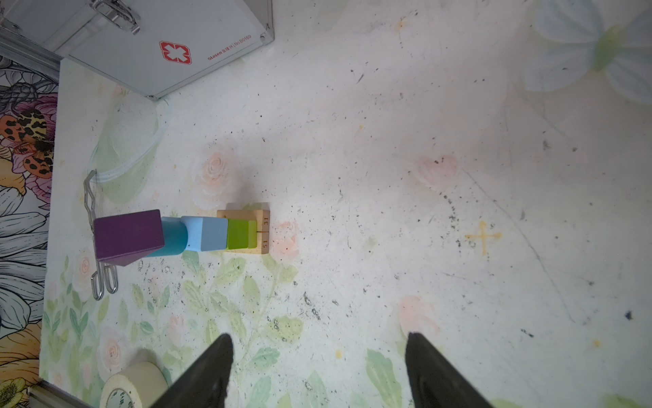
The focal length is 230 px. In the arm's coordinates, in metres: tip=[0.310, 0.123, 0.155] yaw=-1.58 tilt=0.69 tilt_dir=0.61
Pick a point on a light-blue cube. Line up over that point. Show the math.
Light-blue cube: at (207, 228)
Going straight down, the gripper lands at: (380, 281)
Error right in the image ≈ -0.138 m
Error up in the image ≈ 0.049 m
Image right, in the arm's axes = (cos(yaw), sin(yaw)) = (cos(-1.58), sin(-1.58)) = (-0.009, -1.000)
Image up, in the arm's axes = (-sin(yaw), cos(yaw)) = (1.000, -0.009)
Move = error right × image right + error up × image up = -0.138 × (-0.009, -1.000) + 0.049 × (1.000, -0.009) = (0.050, 0.138) m
Target = tip + move = (0.310, 0.123) + (0.050, 0.138) = (0.360, 0.261) m
Distance to move = √(0.050² + 0.138²) = 0.147 m
Lined up already (within 0.02 m)? 0.147 ≥ 0.02, so no
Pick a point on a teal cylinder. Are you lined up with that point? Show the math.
Teal cylinder: at (175, 233)
Going straight down, the gripper lands at: (380, 281)
Error right in the image ≈ -0.156 m
Error up in the image ≈ 0.046 m
Image right, in the arm's axes = (cos(yaw), sin(yaw)) = (cos(-1.58), sin(-1.58)) = (-0.009, -1.000)
Image up, in the arm's axes = (-sin(yaw), cos(yaw)) = (1.000, -0.009)
Move = error right × image right + error up × image up = -0.156 × (-0.009, -1.000) + 0.046 × (1.000, -0.009) = (0.047, 0.156) m
Target = tip + move = (0.310, 0.123) + (0.047, 0.156) = (0.357, 0.279) m
Distance to move = √(0.047² + 0.156²) = 0.163 m
Lined up (within 0.02 m)? 0.163 ≥ 0.02, so no
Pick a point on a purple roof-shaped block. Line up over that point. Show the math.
Purple roof-shaped block: at (127, 234)
Going straight down, the gripper lands at: (380, 281)
Error right in the image ≈ -0.155 m
Error up in the image ≈ 0.045 m
Image right, in the arm's axes = (cos(yaw), sin(yaw)) = (cos(-1.58), sin(-1.58)) = (-0.009, -1.000)
Image up, in the arm's axes = (-sin(yaw), cos(yaw)) = (1.000, -0.009)
Move = error right × image right + error up × image up = -0.155 × (-0.009, -1.000) + 0.045 × (1.000, -0.009) = (0.046, 0.155) m
Target = tip + move = (0.310, 0.123) + (0.046, 0.155) = (0.356, 0.278) m
Distance to move = √(0.046² + 0.155²) = 0.162 m
Lined up already (within 0.02 m)? 0.162 ≥ 0.02, so no
